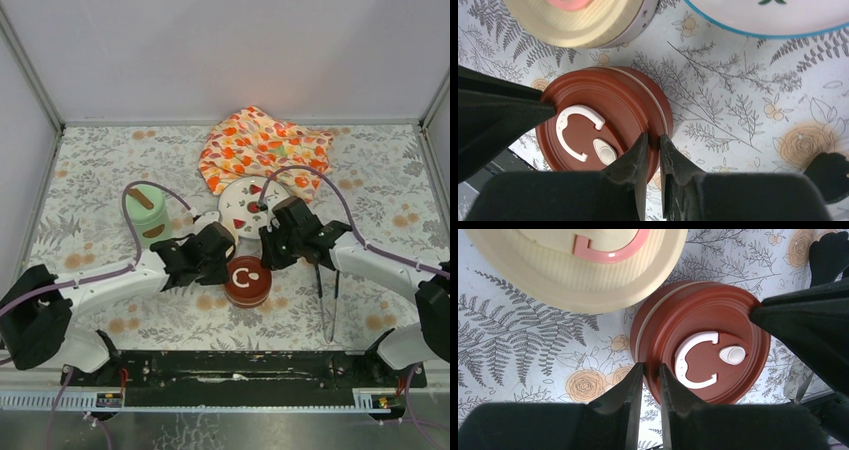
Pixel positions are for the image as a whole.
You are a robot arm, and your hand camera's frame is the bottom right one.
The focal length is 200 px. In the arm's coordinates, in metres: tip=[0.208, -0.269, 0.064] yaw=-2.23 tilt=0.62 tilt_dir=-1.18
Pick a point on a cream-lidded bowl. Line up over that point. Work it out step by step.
Cream-lidded bowl: at (573, 271)
Going straight down, the gripper lands at: (651, 366)
Error right in the image ≈ -0.046 m
Error up in the image ≈ 0.068 m
Image right, in the arm's axes = (cos(yaw), sin(yaw)) = (cos(-2.23), sin(-2.23)) = (-0.612, -0.790)
Image up, in the arm's axes = (-sin(yaw), cos(yaw)) = (0.790, -0.612)
Move = error right · image right + error up · image up = -0.046 · (-0.612, -0.790) + 0.068 · (0.790, -0.612) = (0.082, -0.005) m
Goal = tip + move = (0.208, -0.269) + (0.082, -0.005) = (0.290, -0.274) m
Length of the move = √(0.082² + (-0.005)²) = 0.082 m
Already lined up (within 0.02 m)? 0.082 ≥ 0.02, so no
